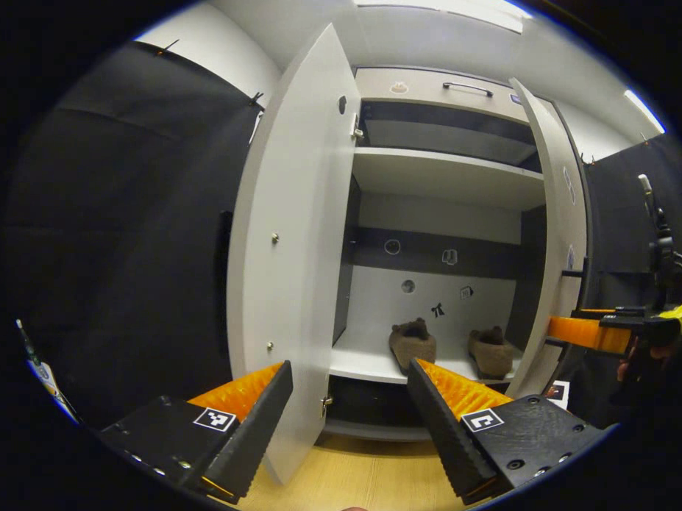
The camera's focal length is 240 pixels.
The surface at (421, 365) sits 13 centimeters from the camera.
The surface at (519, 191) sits 40 centimeters from the camera.
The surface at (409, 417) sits 41 centimeters from the camera.
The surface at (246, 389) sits 10 centimeters from the camera.
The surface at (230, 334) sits 14 centimeters from the camera.
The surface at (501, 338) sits 41 centimeters from the camera.
